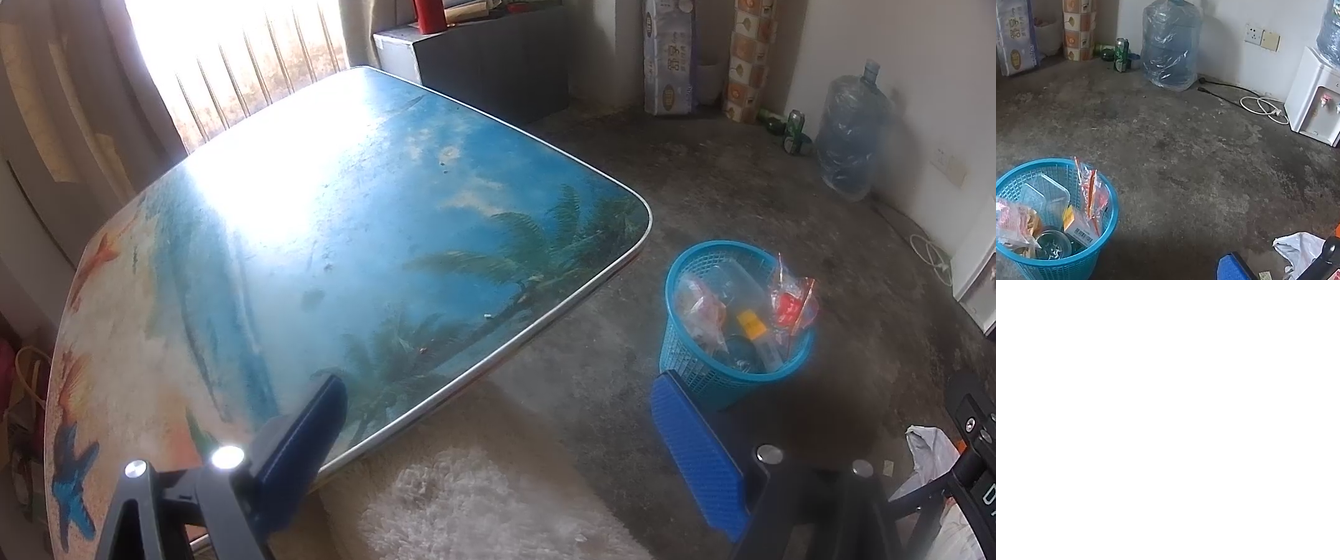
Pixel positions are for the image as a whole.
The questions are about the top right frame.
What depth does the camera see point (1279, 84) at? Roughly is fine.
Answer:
around 153 cm
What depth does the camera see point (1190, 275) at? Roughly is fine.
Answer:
around 68 cm
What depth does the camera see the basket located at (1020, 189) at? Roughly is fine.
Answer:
around 55 cm
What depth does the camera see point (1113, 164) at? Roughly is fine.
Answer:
around 94 cm
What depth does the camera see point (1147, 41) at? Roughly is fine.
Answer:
around 137 cm
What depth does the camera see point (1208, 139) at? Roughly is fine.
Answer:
around 115 cm
